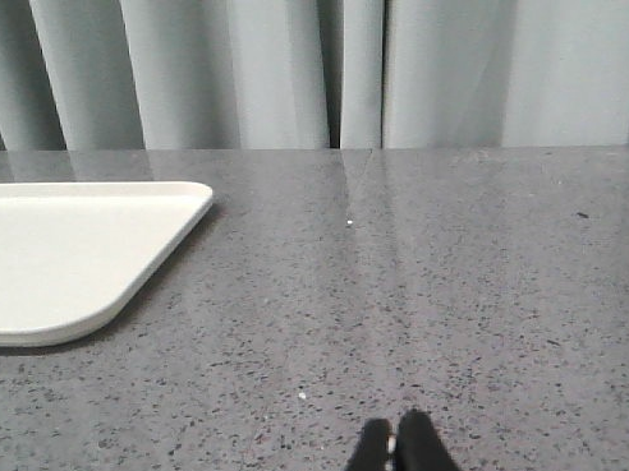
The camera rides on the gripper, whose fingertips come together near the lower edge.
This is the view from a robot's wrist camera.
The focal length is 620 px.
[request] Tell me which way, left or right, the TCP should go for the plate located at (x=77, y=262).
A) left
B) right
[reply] A) left
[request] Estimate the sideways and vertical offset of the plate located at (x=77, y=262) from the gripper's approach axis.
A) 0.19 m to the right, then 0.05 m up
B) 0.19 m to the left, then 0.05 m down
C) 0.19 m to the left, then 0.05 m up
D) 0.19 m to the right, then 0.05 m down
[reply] B) 0.19 m to the left, then 0.05 m down
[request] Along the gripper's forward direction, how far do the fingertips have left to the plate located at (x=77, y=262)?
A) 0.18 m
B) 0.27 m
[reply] B) 0.27 m
